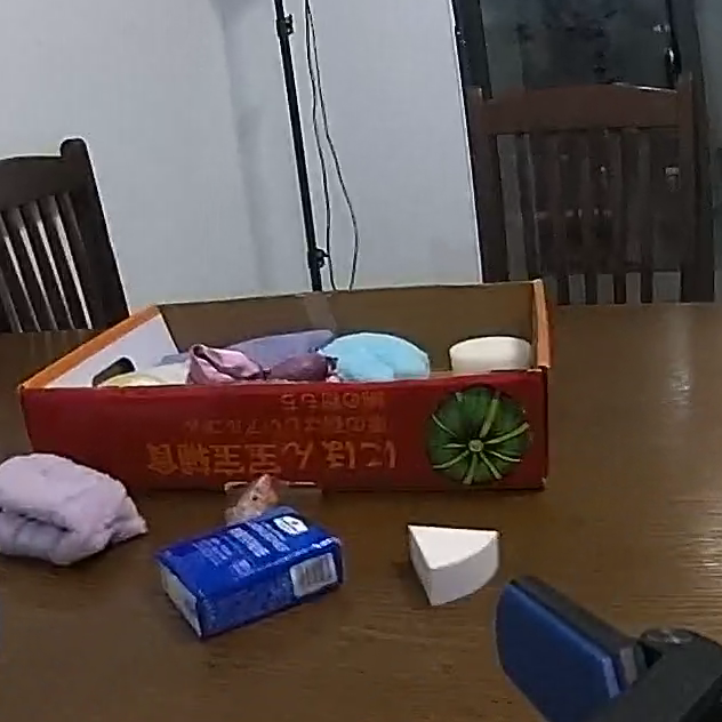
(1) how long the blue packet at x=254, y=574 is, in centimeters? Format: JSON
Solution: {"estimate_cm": 7.9}
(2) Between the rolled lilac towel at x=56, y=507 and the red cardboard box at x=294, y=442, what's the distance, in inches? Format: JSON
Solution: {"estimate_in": 5.4}
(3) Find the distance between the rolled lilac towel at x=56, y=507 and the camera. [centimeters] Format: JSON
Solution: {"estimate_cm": 43.8}
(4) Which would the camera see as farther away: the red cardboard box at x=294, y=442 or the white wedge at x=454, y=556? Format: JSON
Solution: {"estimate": "red cardboard box"}
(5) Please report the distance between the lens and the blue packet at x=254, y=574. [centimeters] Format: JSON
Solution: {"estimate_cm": 36.6}
